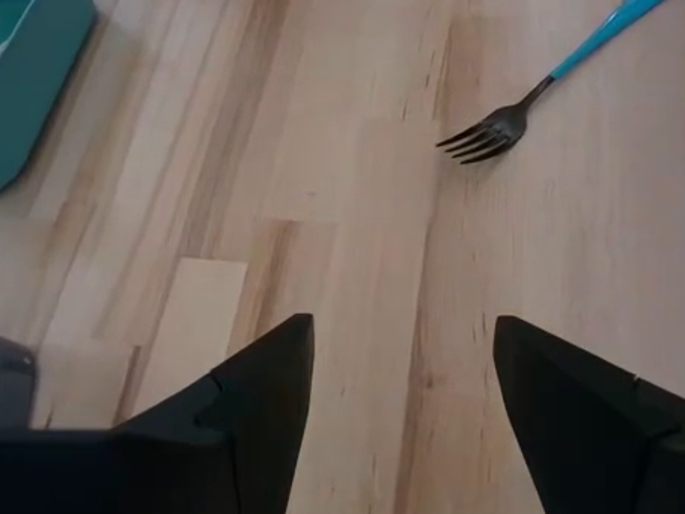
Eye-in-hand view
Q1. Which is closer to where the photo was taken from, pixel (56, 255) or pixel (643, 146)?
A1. Pixel (643, 146), I think.

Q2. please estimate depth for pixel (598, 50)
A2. It's 25.5 centimetres away.

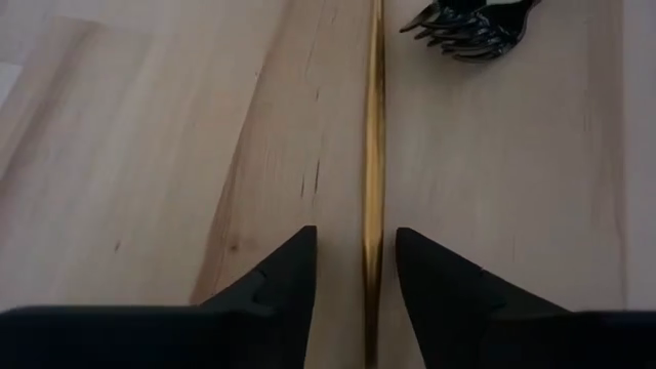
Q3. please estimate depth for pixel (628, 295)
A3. It's 10.8 centimetres away.

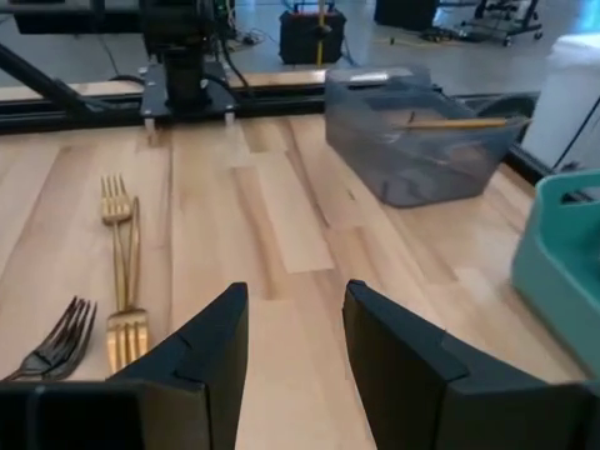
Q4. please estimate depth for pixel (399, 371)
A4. It's 7.6 centimetres away.

